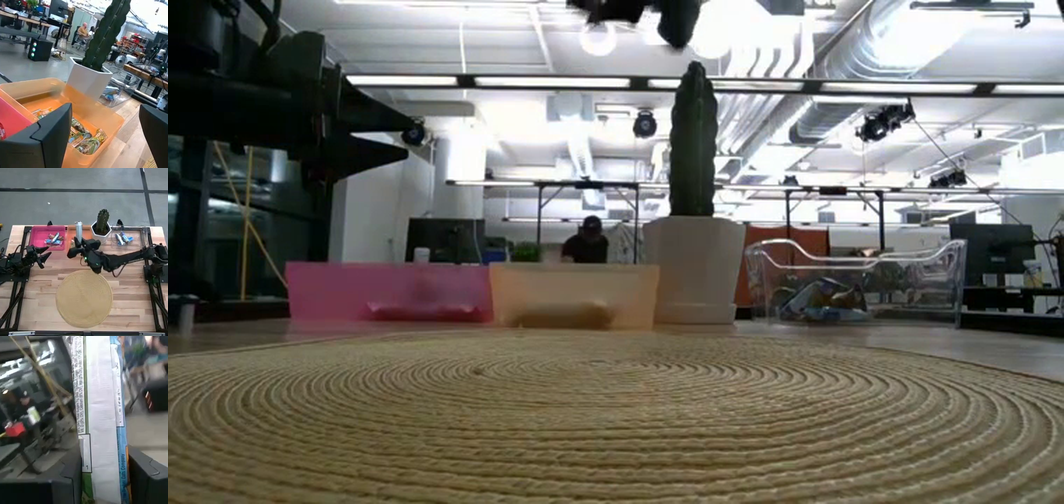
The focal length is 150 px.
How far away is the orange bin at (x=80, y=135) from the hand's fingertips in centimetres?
approximately 25.2 centimetres
